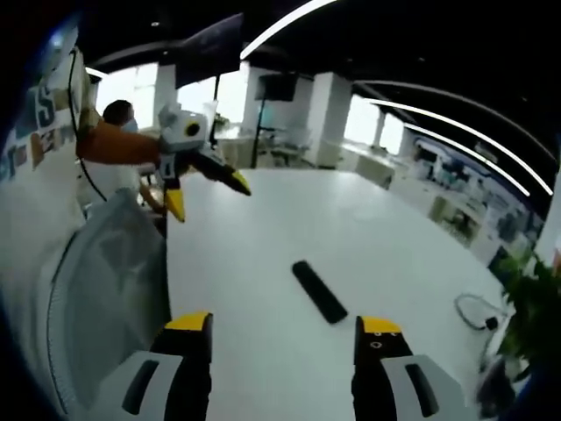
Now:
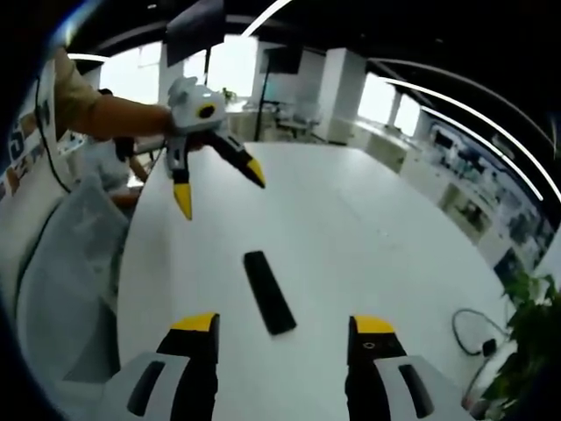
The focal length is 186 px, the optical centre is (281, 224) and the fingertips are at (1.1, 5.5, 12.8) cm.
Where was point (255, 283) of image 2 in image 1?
[307, 285]
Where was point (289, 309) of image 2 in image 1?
[338, 302]
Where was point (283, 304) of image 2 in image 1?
[334, 298]
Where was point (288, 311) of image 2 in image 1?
[338, 303]
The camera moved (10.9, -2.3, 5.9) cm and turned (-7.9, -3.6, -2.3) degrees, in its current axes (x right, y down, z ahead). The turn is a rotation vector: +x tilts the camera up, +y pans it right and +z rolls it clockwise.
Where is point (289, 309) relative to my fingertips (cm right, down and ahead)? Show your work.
Same point in image 1: (338, 302)
Lens distortion: too large to triangulate
Estimated depth ≈ 25.4 cm
Right of the camera ≈ 1.1 cm
Down from the camera ≈ 12.6 cm
Offset = (right, down, depth) − fingertips = (1.1, 12.6, 25.4) − (1.1, 5.5, 12.8) = (0.0, 7.1, 12.6) cm
Would the fingertips close on that exact spot? no
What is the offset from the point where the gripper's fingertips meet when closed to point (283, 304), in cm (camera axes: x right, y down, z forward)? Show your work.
Same point in image 1: (334, 298)
Lens distortion: too large to triangulate
Estimated depth ≈ 25.9 cm
Right of the camera ≈ 0.3 cm
Down from the camera ≈ 12.0 cm
Offset = (right, down, depth) − fingertips = (0.3, 12.0, 25.9) − (1.1, 5.5, 12.8) = (-0.8, 6.5, 13.1) cm
Would the fingertips close on that exact spot? no
